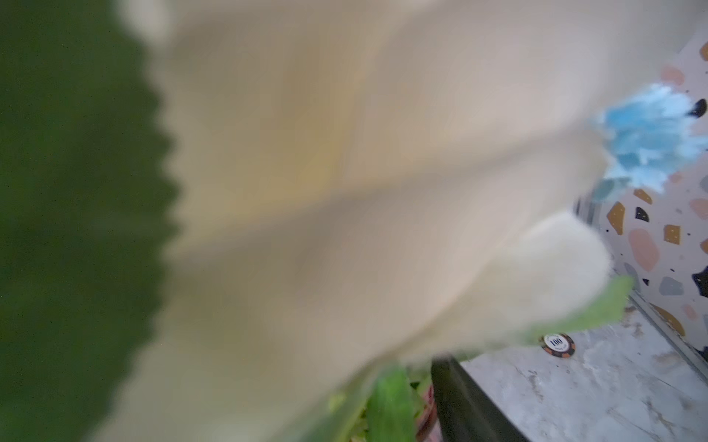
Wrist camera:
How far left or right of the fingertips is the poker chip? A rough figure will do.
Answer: right 11 in
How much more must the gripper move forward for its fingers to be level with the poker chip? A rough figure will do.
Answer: approximately 7 in
